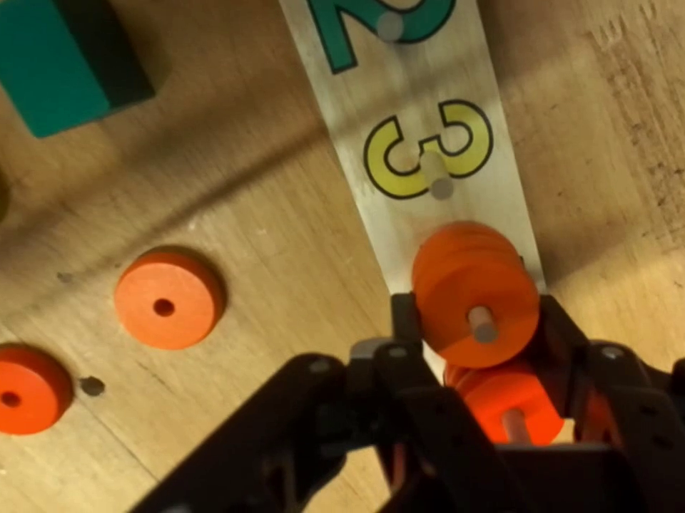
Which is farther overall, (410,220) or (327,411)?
(410,220)

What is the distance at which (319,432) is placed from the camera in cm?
11.6

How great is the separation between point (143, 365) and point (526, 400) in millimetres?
146

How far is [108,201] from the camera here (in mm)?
187

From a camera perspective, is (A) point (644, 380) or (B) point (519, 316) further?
(B) point (519, 316)

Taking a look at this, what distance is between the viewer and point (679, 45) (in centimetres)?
15.8

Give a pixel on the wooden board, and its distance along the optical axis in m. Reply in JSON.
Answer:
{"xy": [414, 82], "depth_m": 0.164}

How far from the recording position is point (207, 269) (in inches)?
7.61

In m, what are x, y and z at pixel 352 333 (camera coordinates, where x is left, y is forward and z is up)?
(-0.004, 0.204, -0.030)

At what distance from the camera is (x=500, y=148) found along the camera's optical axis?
171 millimetres

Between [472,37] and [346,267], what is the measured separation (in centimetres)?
8.8

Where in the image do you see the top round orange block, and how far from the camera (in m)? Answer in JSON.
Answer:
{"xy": [453, 285], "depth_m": 0.152}

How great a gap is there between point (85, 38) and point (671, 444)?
0.160m

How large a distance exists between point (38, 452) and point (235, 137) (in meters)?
0.165

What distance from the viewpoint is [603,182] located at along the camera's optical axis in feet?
0.577

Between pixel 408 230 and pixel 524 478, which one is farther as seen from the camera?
pixel 408 230

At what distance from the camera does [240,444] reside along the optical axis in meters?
0.095

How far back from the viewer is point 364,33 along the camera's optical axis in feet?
0.521

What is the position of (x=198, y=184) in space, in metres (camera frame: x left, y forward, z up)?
(0.049, 0.184, 0.025)
